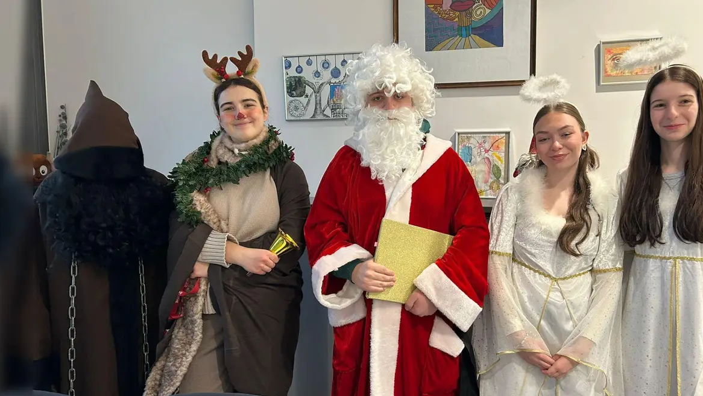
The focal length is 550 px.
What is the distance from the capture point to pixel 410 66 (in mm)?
2042

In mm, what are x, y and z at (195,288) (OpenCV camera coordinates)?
(-578, 339, 2107)

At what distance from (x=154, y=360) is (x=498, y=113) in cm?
187

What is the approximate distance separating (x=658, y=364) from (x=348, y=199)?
117cm

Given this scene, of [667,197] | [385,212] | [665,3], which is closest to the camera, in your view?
[667,197]

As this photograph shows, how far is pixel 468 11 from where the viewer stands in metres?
2.63

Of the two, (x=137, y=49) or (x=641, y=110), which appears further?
(x=137, y=49)

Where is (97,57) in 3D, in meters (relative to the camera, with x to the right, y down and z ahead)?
(-1.48, -0.82, 3.39)

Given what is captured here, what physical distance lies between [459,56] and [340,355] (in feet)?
5.04

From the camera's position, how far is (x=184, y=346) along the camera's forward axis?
2086mm

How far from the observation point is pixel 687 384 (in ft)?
5.16

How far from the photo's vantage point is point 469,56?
2.65m

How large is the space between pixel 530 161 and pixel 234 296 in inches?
48.0

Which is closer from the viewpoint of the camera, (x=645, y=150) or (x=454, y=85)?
(x=645, y=150)

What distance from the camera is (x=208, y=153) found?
87.9 inches

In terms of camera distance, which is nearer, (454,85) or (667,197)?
(667,197)

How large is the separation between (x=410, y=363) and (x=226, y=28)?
2.14 metres

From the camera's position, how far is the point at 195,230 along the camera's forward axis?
80.9 inches

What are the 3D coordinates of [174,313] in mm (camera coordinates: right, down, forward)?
(-651, 429, 2101)

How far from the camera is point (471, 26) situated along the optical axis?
263 centimetres

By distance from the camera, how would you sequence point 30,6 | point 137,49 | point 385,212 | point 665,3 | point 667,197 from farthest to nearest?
point 137,49 → point 665,3 → point 385,212 → point 667,197 → point 30,6

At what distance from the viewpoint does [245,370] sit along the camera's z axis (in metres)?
2.02

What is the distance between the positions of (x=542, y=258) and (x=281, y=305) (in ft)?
3.19
